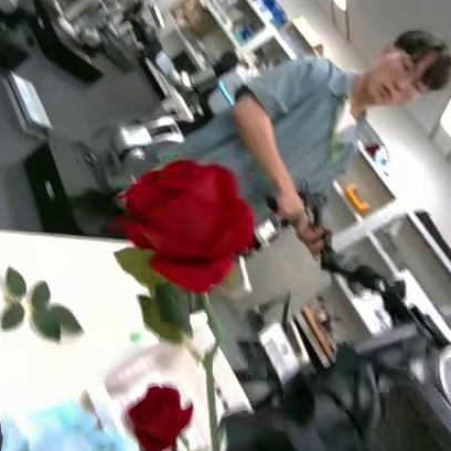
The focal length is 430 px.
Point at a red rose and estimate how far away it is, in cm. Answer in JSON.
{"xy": [157, 421], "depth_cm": 59.4}
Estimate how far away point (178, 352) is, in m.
0.793
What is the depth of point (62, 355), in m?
0.600
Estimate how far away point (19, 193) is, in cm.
208.1
